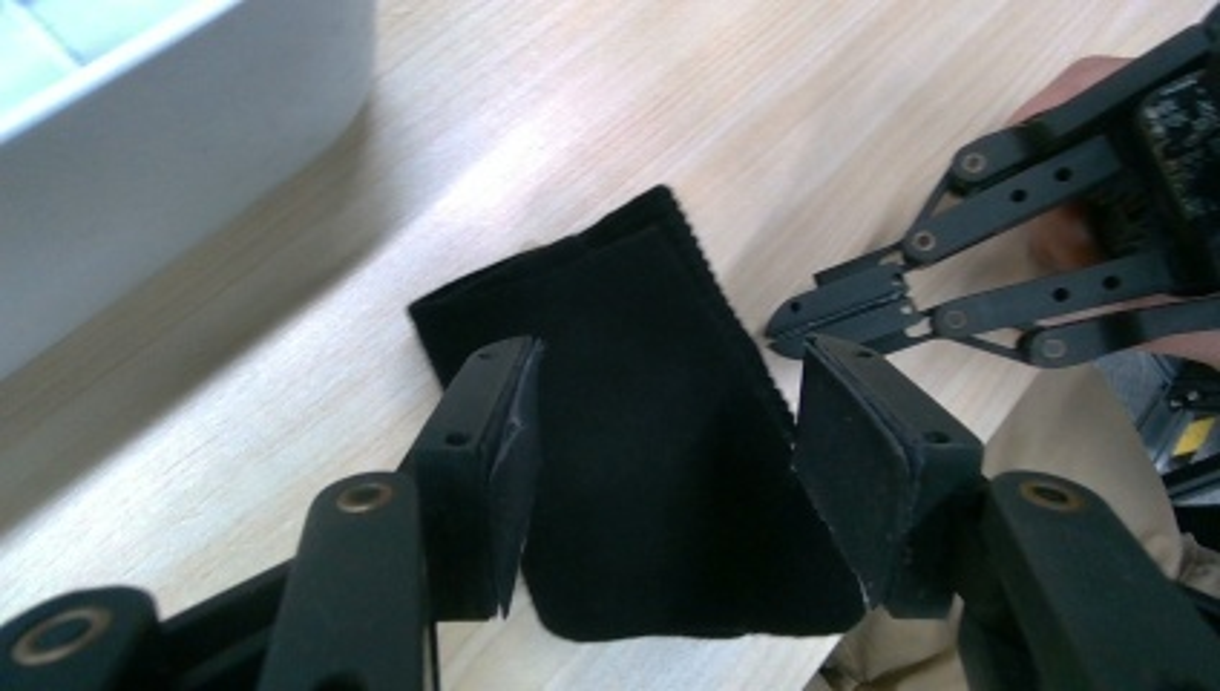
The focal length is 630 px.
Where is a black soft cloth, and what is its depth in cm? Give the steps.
Location: (680, 548)
Edge pixels: (550, 247), (715, 633)
Size in pixels = √((715 − 550)² + (633 − 247)²) = 420 px
Actual size ≈ 11.6 cm
Depth = focal length × actual size ÷ size in pixels = 630 × 11.6 ÷ 420 = 17.4 cm
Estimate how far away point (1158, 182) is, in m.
0.141
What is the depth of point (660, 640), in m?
0.178
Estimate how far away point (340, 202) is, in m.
0.159
